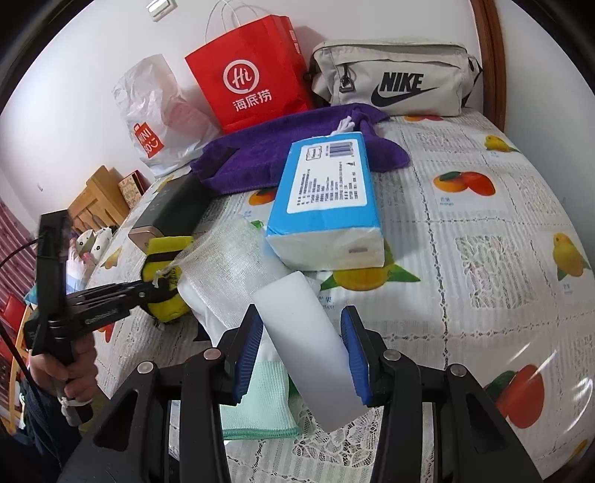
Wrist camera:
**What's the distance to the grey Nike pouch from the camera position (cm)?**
31.0 cm.

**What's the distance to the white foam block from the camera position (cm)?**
9.7 cm.

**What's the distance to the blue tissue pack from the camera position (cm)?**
16.6 cm.

